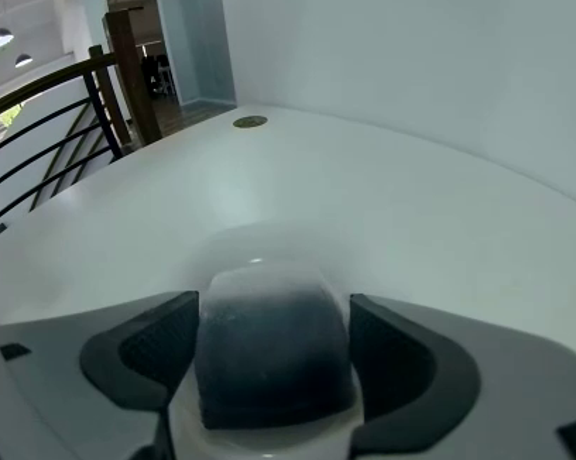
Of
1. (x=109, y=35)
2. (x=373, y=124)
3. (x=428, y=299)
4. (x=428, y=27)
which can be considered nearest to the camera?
(x=428, y=299)

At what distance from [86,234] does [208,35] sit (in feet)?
14.006

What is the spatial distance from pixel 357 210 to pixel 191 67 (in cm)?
498.9

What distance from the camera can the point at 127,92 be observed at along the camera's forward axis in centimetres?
104.7

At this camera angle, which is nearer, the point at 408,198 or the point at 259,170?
the point at 408,198

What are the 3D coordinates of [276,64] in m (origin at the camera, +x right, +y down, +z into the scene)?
(-0.020, -0.319, 0.334)

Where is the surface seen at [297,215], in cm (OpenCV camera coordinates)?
(0.8, -1.3, 18.5)

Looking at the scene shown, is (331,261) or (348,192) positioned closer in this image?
(331,261)

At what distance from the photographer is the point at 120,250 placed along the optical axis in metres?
0.160

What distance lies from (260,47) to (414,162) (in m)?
0.363

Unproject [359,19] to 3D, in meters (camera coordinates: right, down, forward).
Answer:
(0.109, -0.291, 0.204)

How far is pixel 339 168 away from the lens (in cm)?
23.1

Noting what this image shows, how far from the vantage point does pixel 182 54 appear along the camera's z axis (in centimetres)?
302.4

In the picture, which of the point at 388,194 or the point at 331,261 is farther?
the point at 388,194

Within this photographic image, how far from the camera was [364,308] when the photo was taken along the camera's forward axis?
0.084 metres

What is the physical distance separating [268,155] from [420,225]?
0.616 feet

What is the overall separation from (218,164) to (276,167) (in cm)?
7.6

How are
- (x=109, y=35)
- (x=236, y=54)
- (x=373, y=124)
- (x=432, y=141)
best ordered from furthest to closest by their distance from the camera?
(x=109, y=35) → (x=236, y=54) → (x=373, y=124) → (x=432, y=141)

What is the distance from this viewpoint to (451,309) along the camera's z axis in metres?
0.122

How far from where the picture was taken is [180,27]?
8.557 feet

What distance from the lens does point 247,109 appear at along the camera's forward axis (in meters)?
0.401

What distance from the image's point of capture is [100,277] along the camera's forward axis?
14.1 cm

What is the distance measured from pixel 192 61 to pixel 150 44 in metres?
1.013
